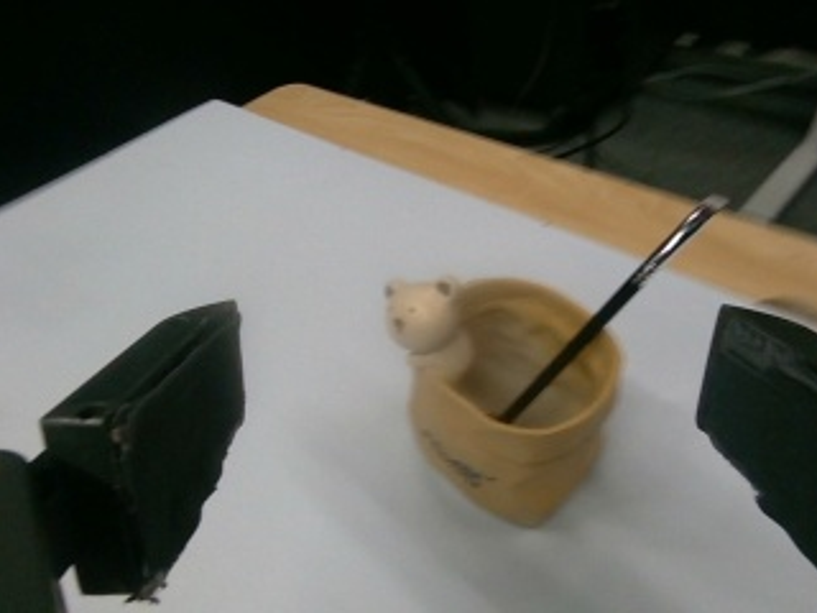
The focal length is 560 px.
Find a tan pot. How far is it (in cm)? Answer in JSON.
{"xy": [517, 466], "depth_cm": 19.6}
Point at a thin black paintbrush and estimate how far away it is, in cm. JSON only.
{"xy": [711, 205], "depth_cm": 17.9}
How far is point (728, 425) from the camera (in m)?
0.085
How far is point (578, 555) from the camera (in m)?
0.224
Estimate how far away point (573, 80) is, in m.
1.502
